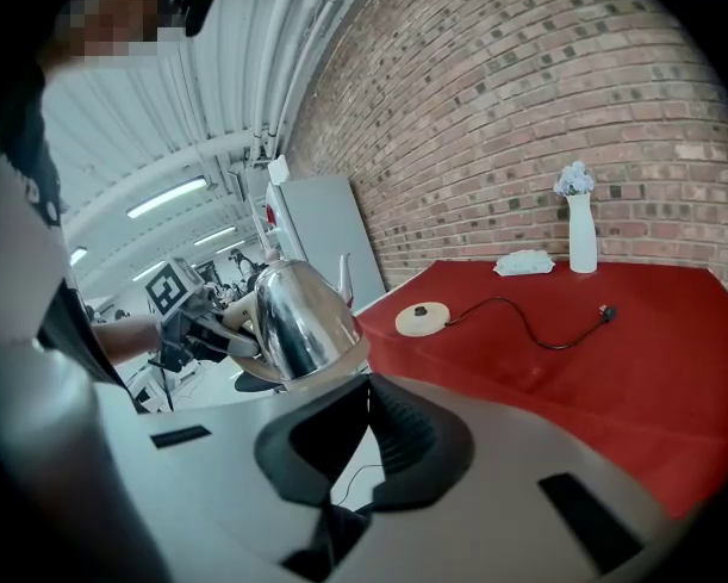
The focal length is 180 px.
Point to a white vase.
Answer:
(583, 230)

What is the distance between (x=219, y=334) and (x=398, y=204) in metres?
1.086

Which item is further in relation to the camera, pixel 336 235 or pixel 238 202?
pixel 238 202

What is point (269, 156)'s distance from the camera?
1.996 meters

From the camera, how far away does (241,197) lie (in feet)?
9.749

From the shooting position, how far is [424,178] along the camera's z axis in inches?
31.23

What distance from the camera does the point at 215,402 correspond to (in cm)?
160.8

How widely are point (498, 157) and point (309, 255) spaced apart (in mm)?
1110

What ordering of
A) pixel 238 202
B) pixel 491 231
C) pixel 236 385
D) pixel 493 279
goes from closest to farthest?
pixel 493 279 < pixel 491 231 < pixel 236 385 < pixel 238 202

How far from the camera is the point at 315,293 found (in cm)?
23.6

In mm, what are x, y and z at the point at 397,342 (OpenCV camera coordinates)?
(88, 136, 463)

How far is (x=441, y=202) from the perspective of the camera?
79.1cm

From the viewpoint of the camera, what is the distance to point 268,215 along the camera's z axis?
45.79 inches

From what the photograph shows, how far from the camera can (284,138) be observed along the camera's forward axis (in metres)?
1.922

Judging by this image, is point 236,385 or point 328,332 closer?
point 328,332

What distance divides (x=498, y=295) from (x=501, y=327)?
0.163 metres

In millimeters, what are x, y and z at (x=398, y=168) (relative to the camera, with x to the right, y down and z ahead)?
(194, -695, 888)

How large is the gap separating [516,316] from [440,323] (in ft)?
0.626
